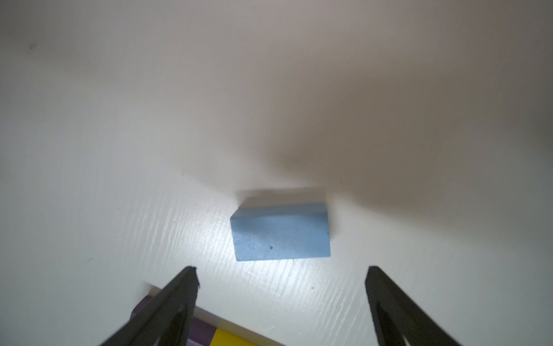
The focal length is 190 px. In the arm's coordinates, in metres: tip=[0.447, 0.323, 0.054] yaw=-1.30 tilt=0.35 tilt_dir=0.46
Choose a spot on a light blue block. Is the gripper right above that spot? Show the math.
Light blue block: at (281, 233)
Spot straight below the gripper: (282, 251)
Error right in the picture: about 0.000 m
Error up in the picture: about 0.010 m
Picture right, in the arm's axes = (cos(yaw), sin(yaw)) = (cos(-1.30), sin(-1.30)) = (0.267, -0.964)
Picture up, in the arm's axes = (-sin(yaw), cos(yaw)) = (0.964, 0.267)
Move = error right * picture right + error up * picture up = 0.000 * (0.267, -0.964) + 0.010 * (0.964, 0.267) = (0.010, 0.003) m
New position = tip + move = (0.447, 0.323) + (0.010, 0.003) = (0.457, 0.326) m
Distance to move = sqrt(0.010^2 + 0.003^2) = 0.010 m
Lined up (within 0.02 m)? 0.010 < 0.02, so yes
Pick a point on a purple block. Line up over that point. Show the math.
Purple block: at (205, 332)
Spot straight below the gripper: (282, 251)
Error right in the picture: about -0.058 m
Error up in the picture: about -0.069 m
Picture right, in the arm's axes = (cos(yaw), sin(yaw)) = (cos(-1.30), sin(-1.30)) = (0.267, -0.964)
Picture up, in the arm's axes = (-sin(yaw), cos(yaw)) = (0.964, 0.267)
Move = error right * picture right + error up * picture up = -0.058 * (0.267, -0.964) + (-0.069) * (0.964, 0.267) = (-0.082, 0.037) m
New position = tip + move = (0.447, 0.323) + (-0.082, 0.037) = (0.365, 0.360) m
Distance to move = sqrt((-0.082)^2 + 0.037^2) = 0.090 m
Already lined up (within 0.02 m)? 0.090 >= 0.02, so no
